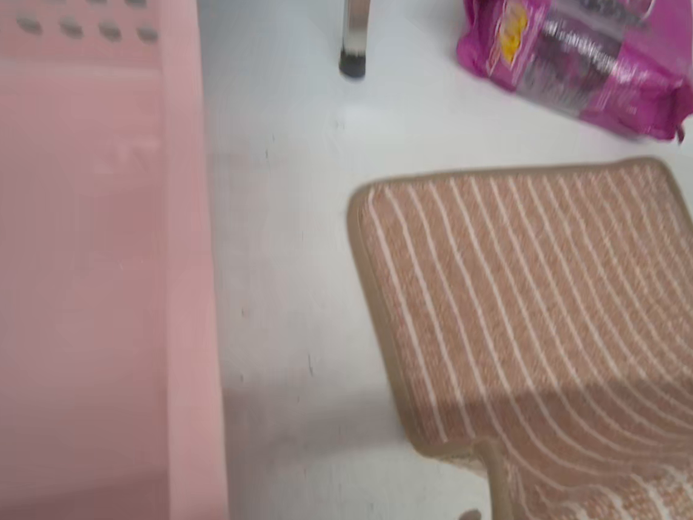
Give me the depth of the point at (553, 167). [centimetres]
27.3 centimetres
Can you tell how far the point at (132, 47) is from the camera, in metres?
0.239 metres
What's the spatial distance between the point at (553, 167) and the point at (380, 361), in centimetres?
18.5 centimetres
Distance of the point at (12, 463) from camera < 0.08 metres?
No
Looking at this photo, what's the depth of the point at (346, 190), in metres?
0.243 metres
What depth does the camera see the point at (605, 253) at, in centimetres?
24.5 centimetres
